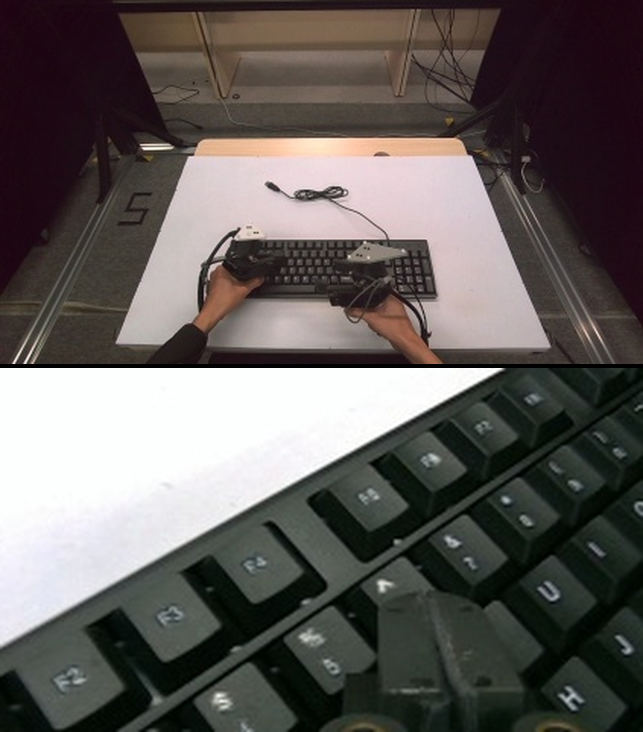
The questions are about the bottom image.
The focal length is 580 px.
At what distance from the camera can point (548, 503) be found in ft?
0.435

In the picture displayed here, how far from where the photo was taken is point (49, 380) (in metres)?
0.166

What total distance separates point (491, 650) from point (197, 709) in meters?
0.050

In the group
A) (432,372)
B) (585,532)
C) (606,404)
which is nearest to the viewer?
(585,532)

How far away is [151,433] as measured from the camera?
6.28 inches

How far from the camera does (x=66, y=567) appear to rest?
136 millimetres

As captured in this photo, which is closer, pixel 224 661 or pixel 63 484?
pixel 224 661

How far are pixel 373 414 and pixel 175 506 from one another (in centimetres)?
6.3

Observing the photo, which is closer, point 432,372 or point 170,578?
point 170,578

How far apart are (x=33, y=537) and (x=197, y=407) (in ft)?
0.181

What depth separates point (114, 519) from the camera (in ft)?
0.472

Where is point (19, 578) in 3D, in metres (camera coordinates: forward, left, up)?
(0.133, 0.065, -0.006)

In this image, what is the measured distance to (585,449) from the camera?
0.143 meters

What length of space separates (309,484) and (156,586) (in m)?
0.040

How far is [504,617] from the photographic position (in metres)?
0.114

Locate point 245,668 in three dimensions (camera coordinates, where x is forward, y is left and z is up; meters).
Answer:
(0.103, 0.013, -0.021)

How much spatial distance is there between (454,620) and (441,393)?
111 mm

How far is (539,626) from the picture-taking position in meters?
0.115

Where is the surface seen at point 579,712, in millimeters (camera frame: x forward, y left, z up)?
(105, -50, -31)

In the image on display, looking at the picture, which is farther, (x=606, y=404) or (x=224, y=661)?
(x=606, y=404)

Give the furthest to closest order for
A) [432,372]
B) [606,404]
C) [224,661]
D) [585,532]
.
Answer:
[432,372], [606,404], [585,532], [224,661]

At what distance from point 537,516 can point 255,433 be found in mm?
78

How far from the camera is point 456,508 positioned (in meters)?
0.132
